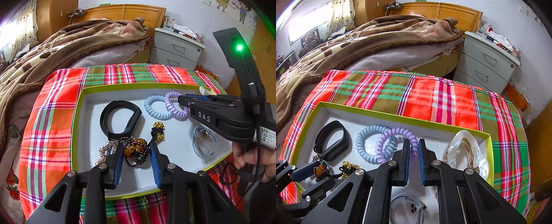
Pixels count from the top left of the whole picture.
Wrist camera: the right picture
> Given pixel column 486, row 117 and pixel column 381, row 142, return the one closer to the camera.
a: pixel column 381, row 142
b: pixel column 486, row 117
a: pixel column 381, row 142
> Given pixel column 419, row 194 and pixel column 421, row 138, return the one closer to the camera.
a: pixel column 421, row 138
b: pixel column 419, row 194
b: pixel column 419, row 194
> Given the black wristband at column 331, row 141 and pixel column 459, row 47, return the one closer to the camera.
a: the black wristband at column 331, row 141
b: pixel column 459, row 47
a: the black wristband at column 331, row 141
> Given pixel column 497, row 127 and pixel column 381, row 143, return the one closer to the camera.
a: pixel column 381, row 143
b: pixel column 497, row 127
a: pixel column 381, row 143
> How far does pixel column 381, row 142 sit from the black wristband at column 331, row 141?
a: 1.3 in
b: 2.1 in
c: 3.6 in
c: 3.6 in
